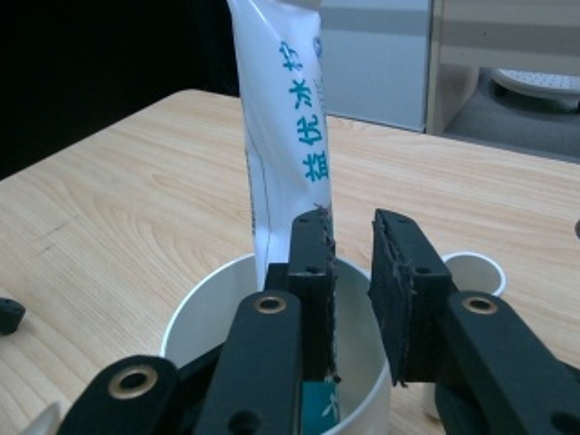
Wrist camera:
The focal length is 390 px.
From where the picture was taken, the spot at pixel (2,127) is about 1177 millimetres away.
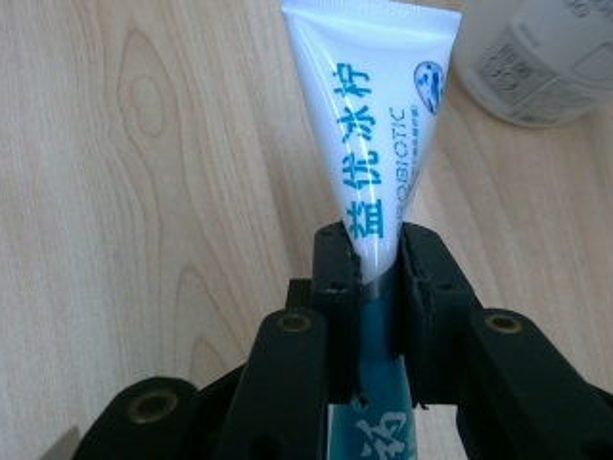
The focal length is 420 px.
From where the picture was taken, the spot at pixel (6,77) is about 170 millimetres away.
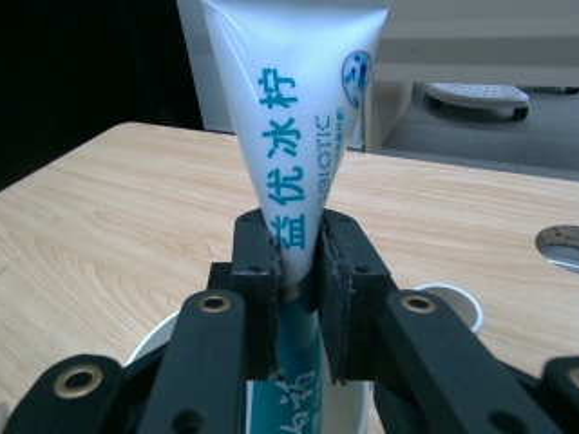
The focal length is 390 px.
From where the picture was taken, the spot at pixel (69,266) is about 312 millimetres away.
